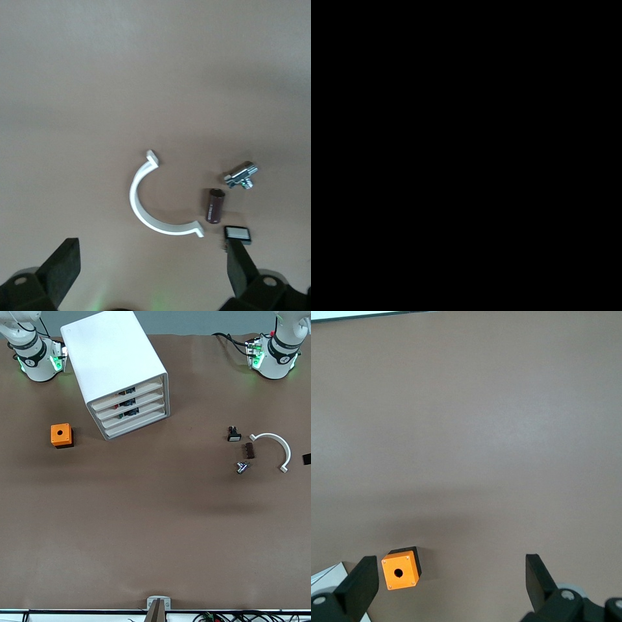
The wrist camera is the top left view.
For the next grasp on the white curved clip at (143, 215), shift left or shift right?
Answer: For alignment with the white curved clip at (143, 215), the direction of travel is left.
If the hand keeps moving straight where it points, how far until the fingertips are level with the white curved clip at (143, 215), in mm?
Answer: To be level with the white curved clip at (143, 215), the gripper must still advance 317 millimeters.
